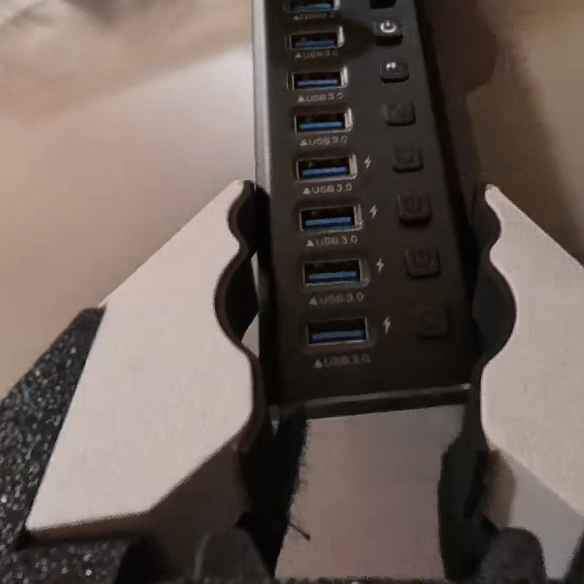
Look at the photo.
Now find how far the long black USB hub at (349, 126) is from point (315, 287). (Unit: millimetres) approx. 43 millimetres
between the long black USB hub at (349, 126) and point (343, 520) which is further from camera point (343, 520)
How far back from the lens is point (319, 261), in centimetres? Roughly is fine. approx. 12 centimetres
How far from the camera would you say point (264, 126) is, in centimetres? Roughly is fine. approx. 14 centimetres
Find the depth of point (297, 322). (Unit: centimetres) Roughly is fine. approx. 12 centimetres
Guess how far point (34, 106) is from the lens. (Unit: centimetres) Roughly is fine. approx. 38 centimetres
